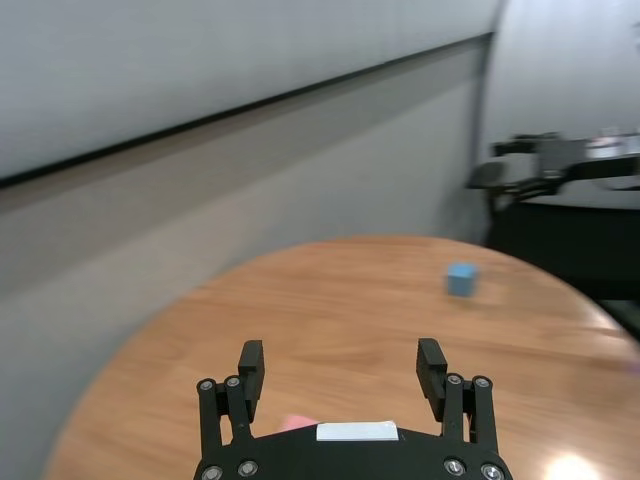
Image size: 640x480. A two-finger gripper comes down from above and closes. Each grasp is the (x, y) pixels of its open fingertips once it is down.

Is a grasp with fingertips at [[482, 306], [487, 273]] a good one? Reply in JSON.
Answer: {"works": false, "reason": "slips"}

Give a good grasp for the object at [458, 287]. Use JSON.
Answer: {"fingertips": [[441, 283], [483, 288]]}

